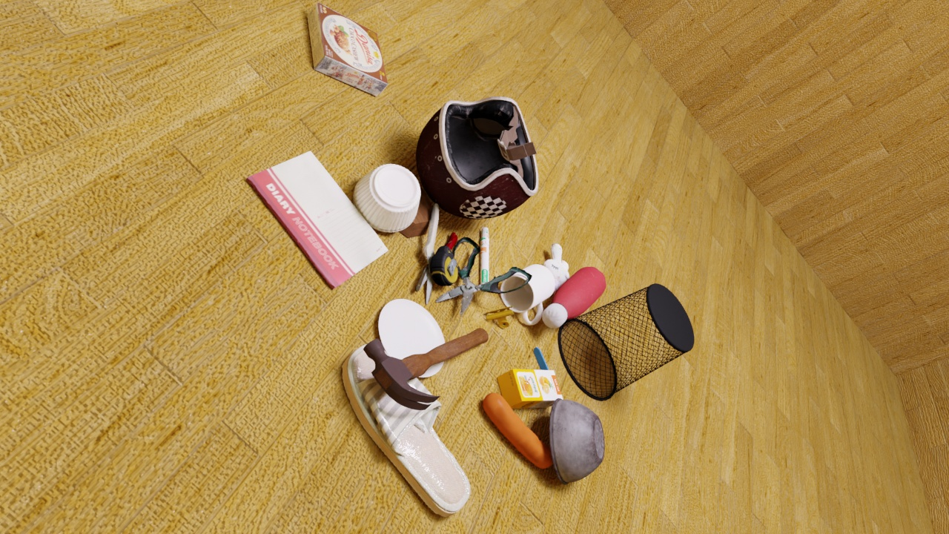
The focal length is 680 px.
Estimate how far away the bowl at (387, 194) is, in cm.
114.6
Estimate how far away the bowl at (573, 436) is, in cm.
116.8
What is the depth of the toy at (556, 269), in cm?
146.7
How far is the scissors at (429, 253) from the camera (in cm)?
121.2
